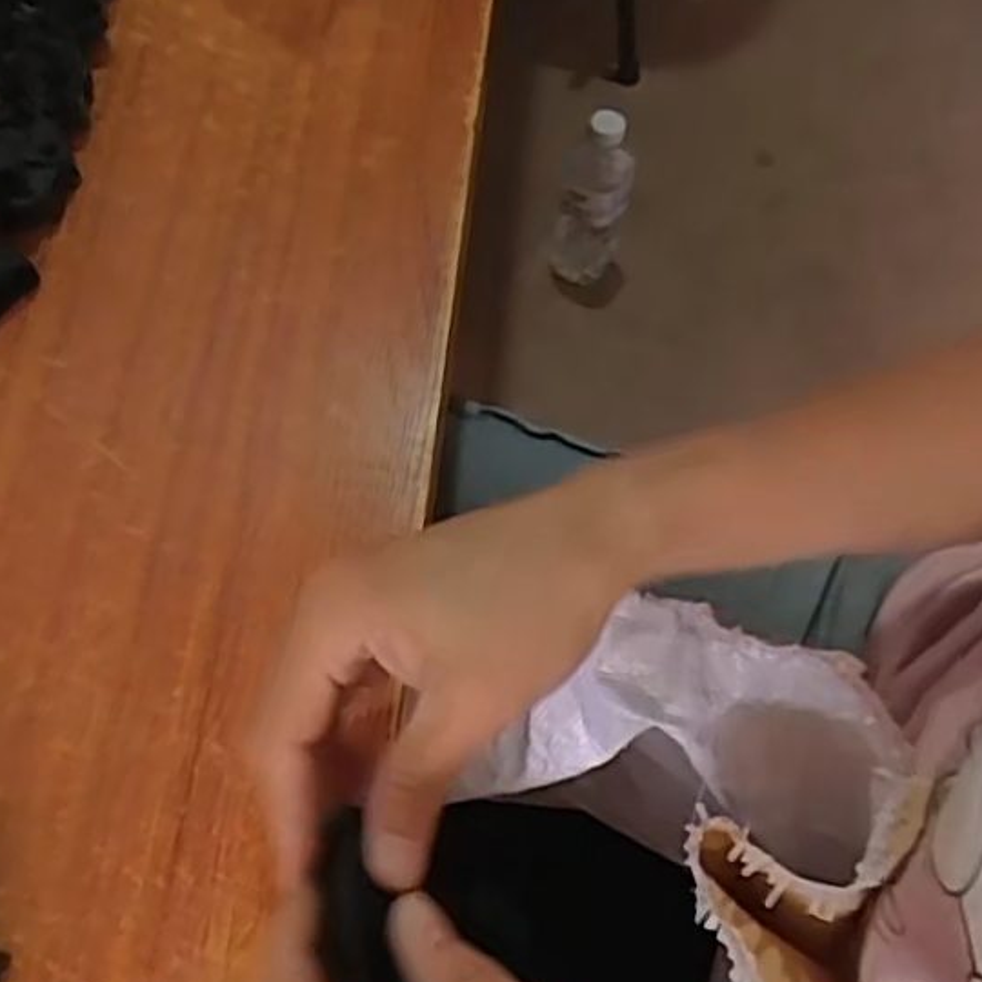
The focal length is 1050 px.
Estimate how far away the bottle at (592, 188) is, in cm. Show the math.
Endpoints: (615, 109), (573, 288)
Actual size ≈ 18.3 cm
Size in pixels = √((615 − 573)² + (288 − 109)²) = 184 px
Depth = focal length × actual size / size in pixels = 1050 × 18.3 / 184 = 104.4 cm
